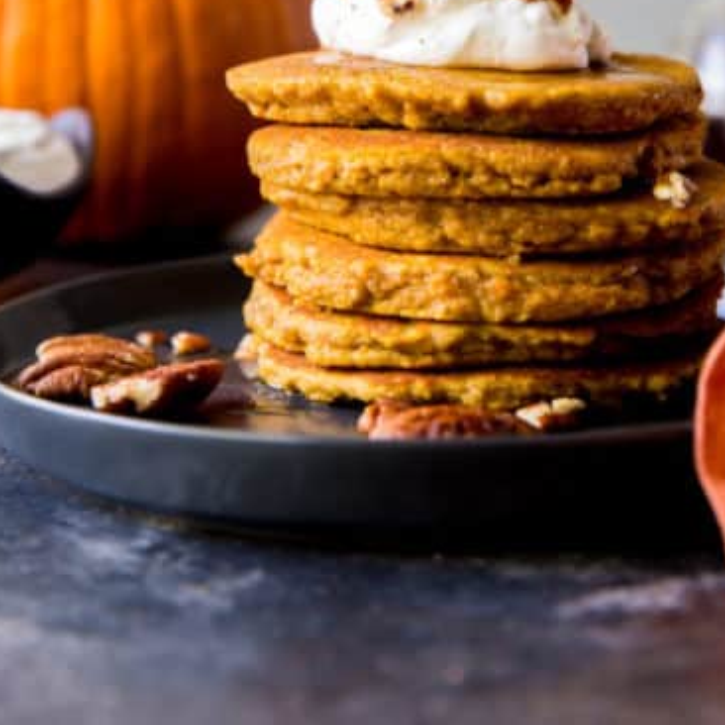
Which of these two is the bigger thing: the pancake at <474, 280>, the pecan half at <434, 422>?
A: the pecan half
B: the pancake
Answer: B
From the camera, how far is the pecan half at <434, 422>?
A: 23.6 in
B: 38.8 in
C: 63.7 in
Answer: A
Along its longest axis, how long is the top pancake at <468, 96>?
A: 3.8 in
B: 7.8 in
Answer: A
How far is the pancake at <474, 280> located from the pecan half at <434, 422>?
A: 9.2 in
B: 5.1 in
C: 1.6 in
D: 2.8 in
Answer: C
